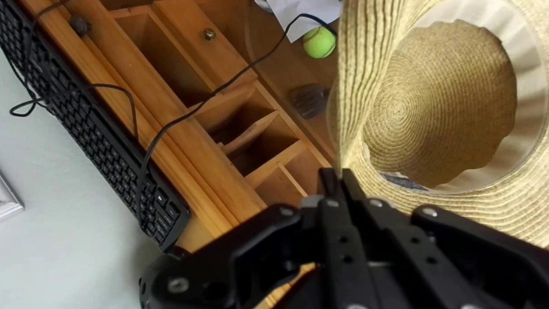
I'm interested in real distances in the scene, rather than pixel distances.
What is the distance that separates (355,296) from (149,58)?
2.077 ft

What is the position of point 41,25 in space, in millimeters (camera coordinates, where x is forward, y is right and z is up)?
(440, -313, 174)

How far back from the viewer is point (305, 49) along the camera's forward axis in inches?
24.96

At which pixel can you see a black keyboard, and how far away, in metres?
(94, 131), 0.446 metres

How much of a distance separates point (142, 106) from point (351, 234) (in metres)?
0.385

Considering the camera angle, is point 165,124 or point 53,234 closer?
point 165,124

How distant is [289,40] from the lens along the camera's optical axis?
70.5 centimetres

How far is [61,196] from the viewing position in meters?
0.573

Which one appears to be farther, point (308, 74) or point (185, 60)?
point (308, 74)

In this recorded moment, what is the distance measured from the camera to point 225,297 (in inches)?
3.40

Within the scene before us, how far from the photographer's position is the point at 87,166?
615 mm

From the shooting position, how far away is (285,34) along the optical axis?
66.2cm

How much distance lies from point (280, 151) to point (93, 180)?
0.355m

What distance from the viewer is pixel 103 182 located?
2.023 ft

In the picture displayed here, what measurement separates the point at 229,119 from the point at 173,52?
0.171m

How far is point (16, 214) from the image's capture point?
530 mm

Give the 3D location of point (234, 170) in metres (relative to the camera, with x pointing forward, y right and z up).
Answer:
(0.430, -0.053, -0.021)

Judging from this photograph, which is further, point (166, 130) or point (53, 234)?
point (53, 234)
